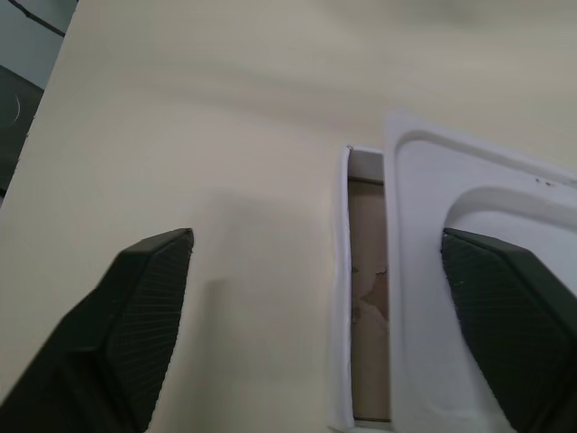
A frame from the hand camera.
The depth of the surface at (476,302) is 80 millimeters.
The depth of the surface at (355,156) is 129 millimeters.
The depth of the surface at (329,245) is 120 millimeters.
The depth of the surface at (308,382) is 102 millimeters.
